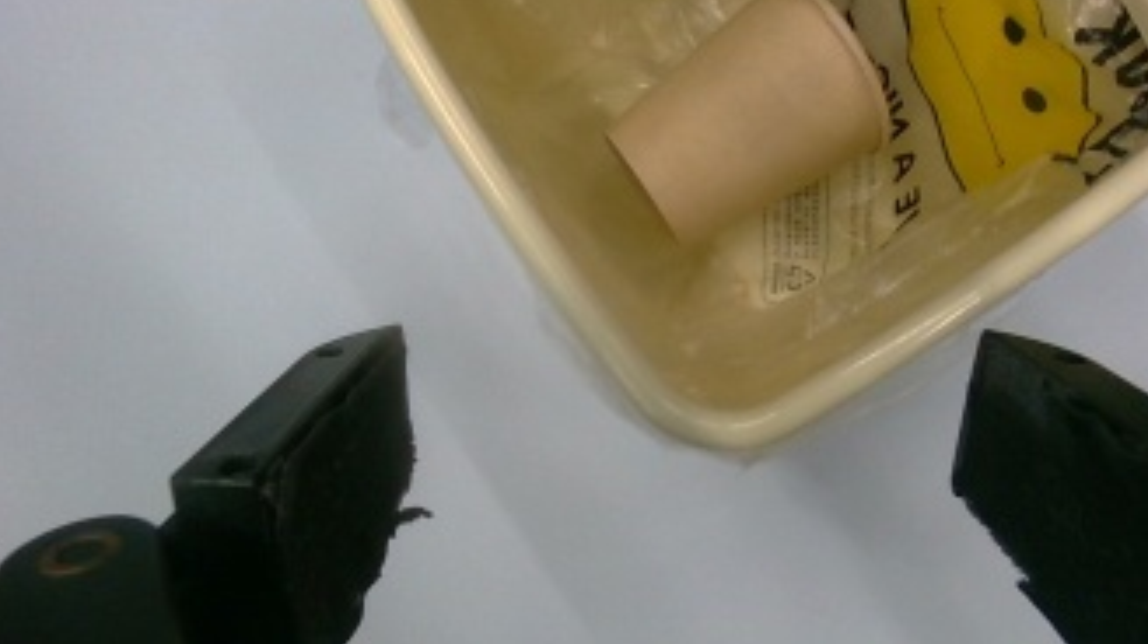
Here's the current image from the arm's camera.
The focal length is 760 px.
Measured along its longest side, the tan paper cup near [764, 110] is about 8.1 cm.
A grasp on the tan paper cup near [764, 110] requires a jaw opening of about 5.7 cm.
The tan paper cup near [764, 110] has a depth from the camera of 24.6 cm.
